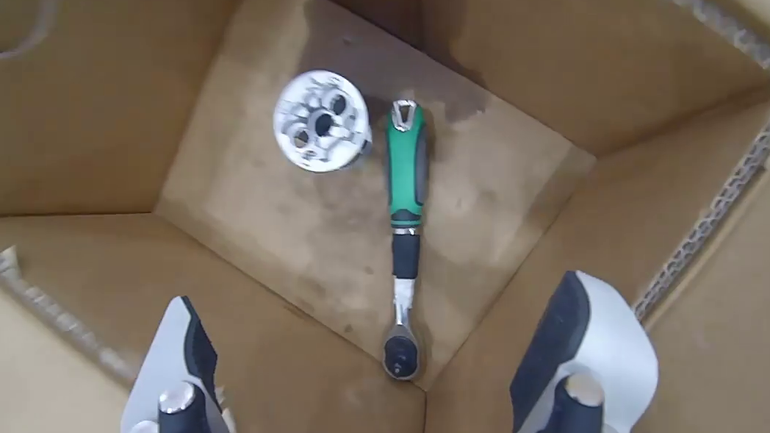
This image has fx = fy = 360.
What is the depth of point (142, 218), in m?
0.288
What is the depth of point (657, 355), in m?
0.111
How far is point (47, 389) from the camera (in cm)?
15.0
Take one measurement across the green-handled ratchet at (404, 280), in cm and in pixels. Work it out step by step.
Actual size ≈ 20.6 cm
Opposite edges: (403, 380), (407, 100)
Size in pixels = √((407 − 403)² + (380 − 100)²) = 280 px
